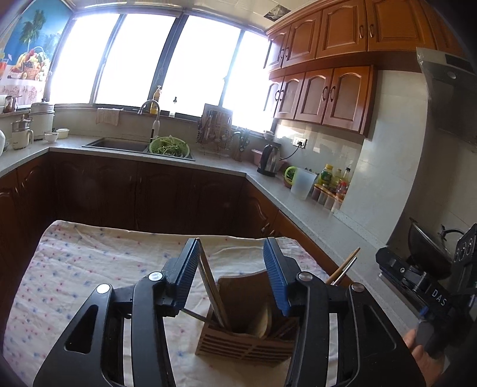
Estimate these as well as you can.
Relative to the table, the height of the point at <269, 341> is 117mm.
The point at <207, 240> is 15mm above the table.
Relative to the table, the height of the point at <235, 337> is 113mm.
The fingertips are 247mm off the table.
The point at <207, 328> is 119mm above the table.
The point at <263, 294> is 137mm above the table.
